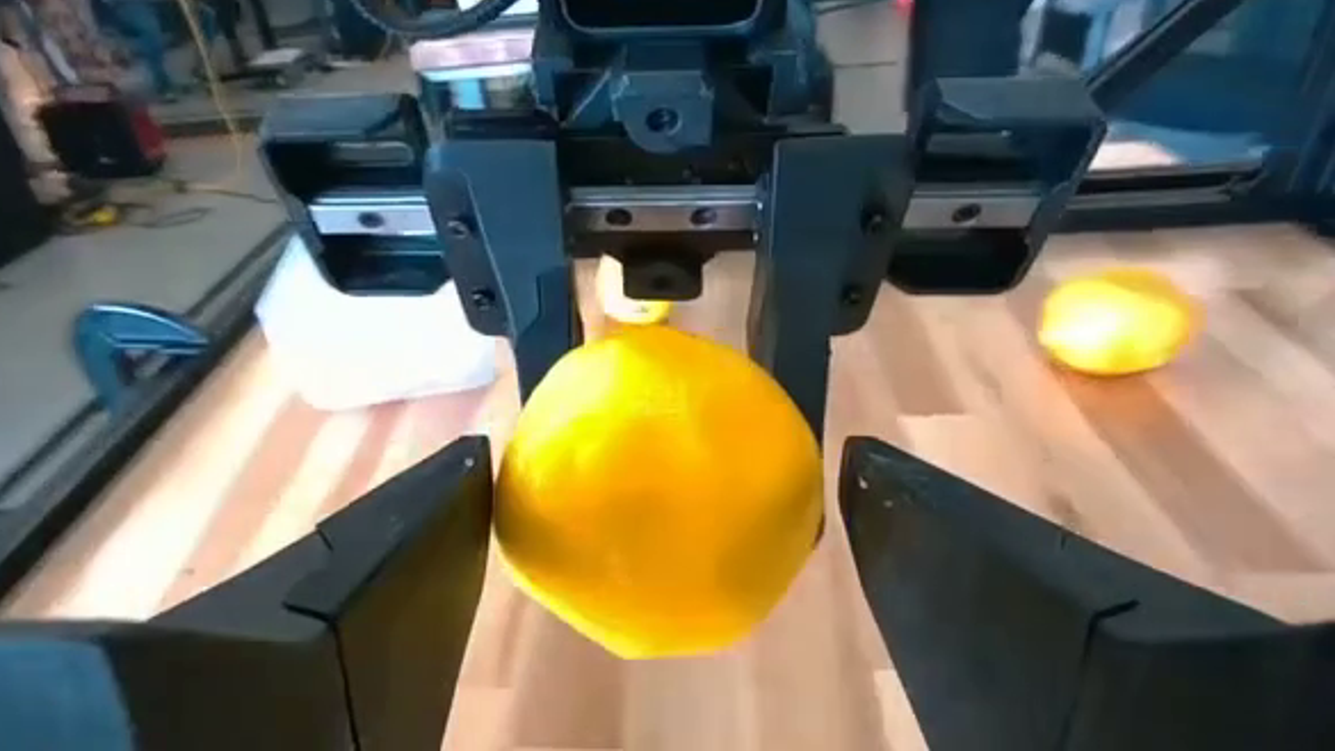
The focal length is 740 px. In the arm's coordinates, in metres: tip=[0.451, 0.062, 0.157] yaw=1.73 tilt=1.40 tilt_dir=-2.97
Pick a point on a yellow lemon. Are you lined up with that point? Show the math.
Yellow lemon: pixel (658, 510)
Spot straight below the gripper: (677, 475)
Error right in the picture ≈ -0.004 m
Error up in the picture ≈ -0.016 m
Picture right, in the arm's axes = (cos(yaw), sin(yaw)) = (cos(1.73), sin(1.73)) = (-0.159, 0.987)
Picture up, in the arm's axes = (-sin(yaw), cos(yaw)) = (-0.987, -0.159)
Move = error right × picture right + error up × picture up = -0.004 × (-0.159, 0.987) + (-0.016) × (-0.987, -0.159) = (0.016, -0.001) m
New position = tip + move = (0.451, 0.062) + (0.016, -0.001) = (0.467, 0.061) m
Length of the move = √(0.016² + (-0.001)²) = 0.016 m
Lined up (within 0.02 m)? 0.016 < 0.02, so yes
